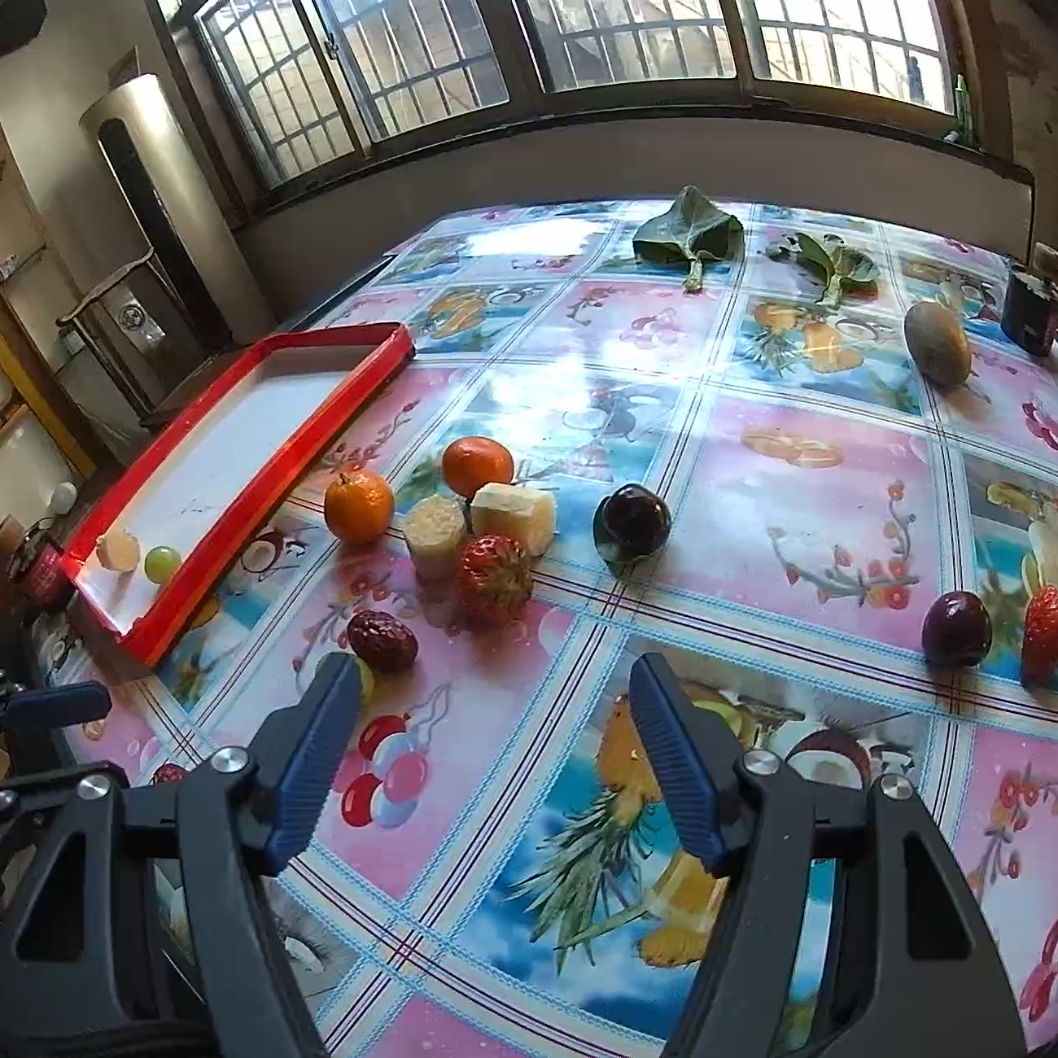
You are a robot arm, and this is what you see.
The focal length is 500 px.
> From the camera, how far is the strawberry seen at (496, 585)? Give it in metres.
0.176 m
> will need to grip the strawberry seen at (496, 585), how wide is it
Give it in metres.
0.027 m
